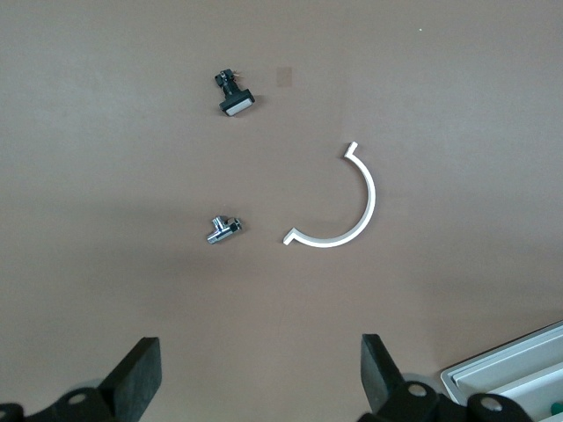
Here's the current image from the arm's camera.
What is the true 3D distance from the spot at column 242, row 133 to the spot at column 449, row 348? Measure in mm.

510

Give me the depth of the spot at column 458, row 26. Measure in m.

0.503

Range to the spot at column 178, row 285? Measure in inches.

23.2

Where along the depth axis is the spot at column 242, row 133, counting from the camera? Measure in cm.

54.2

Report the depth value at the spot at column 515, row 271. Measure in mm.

562

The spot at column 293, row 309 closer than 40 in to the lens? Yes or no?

yes

